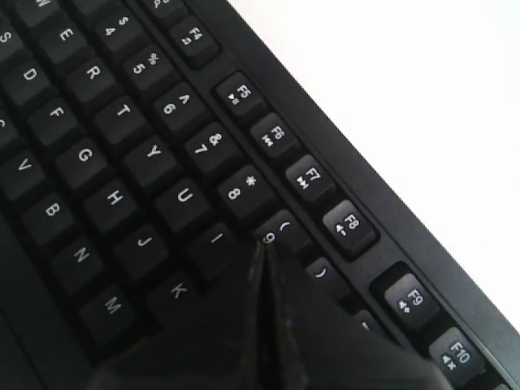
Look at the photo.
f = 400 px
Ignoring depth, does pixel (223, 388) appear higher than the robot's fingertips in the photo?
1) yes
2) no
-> 2)
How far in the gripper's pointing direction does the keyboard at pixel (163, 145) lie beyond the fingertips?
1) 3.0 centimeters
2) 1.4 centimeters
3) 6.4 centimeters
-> 1)
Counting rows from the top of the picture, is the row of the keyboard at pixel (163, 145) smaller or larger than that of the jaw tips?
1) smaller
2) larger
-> 1)
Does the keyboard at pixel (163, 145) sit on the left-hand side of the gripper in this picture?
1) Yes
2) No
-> 1)
